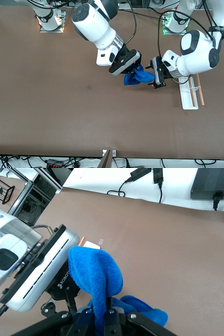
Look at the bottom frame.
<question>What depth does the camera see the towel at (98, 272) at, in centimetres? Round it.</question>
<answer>12 centimetres</answer>
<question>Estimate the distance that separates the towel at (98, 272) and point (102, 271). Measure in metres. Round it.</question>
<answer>0.01 metres</answer>
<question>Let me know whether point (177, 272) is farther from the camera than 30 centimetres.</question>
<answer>Yes</answer>
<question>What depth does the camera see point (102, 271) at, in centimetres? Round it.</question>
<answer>13 centimetres</answer>
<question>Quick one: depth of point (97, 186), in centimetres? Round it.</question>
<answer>89 centimetres</answer>
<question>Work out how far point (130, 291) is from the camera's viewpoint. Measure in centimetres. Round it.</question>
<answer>55 centimetres</answer>
